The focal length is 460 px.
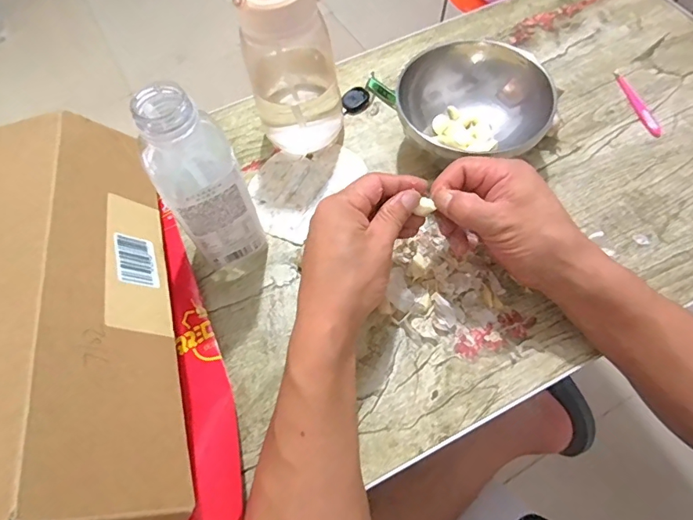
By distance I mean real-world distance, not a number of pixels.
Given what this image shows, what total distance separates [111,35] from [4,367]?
5.551 ft

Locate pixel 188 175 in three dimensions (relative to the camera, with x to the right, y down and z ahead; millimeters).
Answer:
(-111, -60, 322)

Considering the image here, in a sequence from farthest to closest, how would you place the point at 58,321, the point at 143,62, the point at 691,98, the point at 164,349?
the point at 143,62
the point at 691,98
the point at 164,349
the point at 58,321

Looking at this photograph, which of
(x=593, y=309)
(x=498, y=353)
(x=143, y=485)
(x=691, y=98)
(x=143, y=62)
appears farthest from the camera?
(x=143, y=62)

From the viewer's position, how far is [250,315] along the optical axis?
41.2 cm

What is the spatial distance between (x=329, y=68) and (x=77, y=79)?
1.520m

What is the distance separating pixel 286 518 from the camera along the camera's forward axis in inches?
10.90

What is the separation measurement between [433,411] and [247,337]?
169mm

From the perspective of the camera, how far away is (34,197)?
1.101ft

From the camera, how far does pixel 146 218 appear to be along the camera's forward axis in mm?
386

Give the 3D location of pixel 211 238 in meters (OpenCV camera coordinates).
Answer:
(-0.111, -0.018, 0.378)

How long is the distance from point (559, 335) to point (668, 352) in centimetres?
7.9

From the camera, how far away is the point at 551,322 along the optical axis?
1.288 feet

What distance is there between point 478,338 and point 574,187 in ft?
0.631

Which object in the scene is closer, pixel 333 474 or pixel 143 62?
pixel 333 474

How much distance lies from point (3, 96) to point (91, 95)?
345 millimetres

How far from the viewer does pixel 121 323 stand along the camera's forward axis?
0.298 meters

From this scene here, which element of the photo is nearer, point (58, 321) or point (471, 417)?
point (58, 321)

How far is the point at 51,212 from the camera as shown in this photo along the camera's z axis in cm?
32.4

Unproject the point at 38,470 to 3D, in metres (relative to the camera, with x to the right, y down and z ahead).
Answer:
(-0.141, 0.096, 0.209)

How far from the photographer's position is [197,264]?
1.416 feet

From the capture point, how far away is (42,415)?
228 mm

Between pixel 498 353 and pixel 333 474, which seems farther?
pixel 498 353
